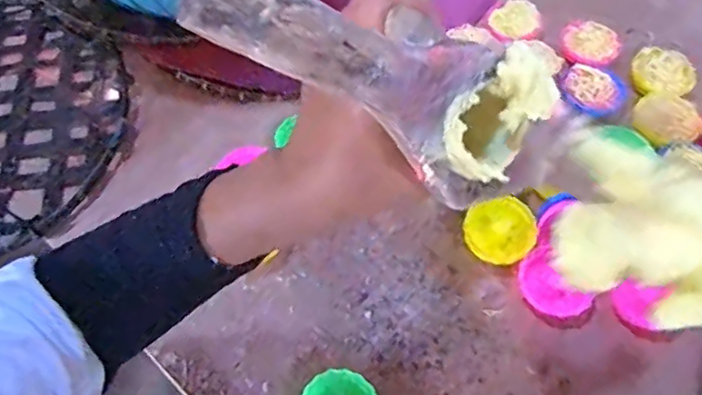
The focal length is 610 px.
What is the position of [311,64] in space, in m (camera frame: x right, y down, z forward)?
(-0.014, -0.046, 0.205)

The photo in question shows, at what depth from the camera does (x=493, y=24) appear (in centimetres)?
70.4

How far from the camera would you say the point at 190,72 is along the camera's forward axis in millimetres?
659

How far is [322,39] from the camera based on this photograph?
204mm

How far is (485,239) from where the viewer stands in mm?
576

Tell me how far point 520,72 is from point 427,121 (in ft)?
0.150

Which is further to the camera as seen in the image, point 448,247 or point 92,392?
point 448,247

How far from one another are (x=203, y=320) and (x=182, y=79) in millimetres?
275

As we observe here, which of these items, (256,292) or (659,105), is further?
(659,105)

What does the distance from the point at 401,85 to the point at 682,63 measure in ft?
1.793

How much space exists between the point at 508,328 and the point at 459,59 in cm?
36.7

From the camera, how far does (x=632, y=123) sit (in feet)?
2.115

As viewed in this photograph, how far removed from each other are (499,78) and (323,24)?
8.9cm

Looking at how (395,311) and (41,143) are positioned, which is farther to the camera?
(41,143)

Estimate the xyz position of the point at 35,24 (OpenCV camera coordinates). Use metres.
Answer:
(-0.380, -0.208, 0.692)

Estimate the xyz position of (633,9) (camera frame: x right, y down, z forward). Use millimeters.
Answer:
(344, -232, 768)

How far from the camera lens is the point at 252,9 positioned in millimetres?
185

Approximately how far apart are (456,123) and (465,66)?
0.023m

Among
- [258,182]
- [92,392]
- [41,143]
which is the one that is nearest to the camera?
[258,182]

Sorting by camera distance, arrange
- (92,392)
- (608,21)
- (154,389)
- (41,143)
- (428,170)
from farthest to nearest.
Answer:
(608,21), (41,143), (154,389), (92,392), (428,170)

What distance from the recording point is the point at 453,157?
0.257 m

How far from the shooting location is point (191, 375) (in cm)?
51.5

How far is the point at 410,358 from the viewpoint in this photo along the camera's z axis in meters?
0.536
